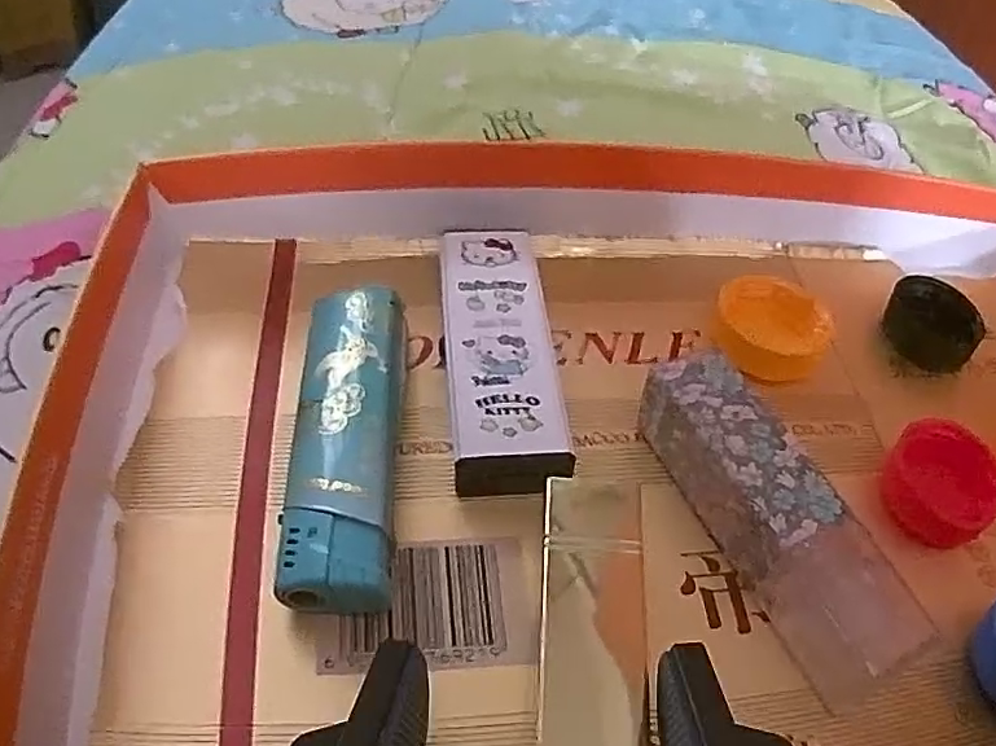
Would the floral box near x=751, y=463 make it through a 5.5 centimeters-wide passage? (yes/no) yes
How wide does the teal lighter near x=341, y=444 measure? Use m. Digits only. 0.022
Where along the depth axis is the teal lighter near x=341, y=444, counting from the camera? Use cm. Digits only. 15.9
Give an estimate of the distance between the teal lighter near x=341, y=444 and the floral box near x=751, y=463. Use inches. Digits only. 3.3
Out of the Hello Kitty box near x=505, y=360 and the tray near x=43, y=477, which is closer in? tray
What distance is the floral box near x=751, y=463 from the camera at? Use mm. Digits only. 156
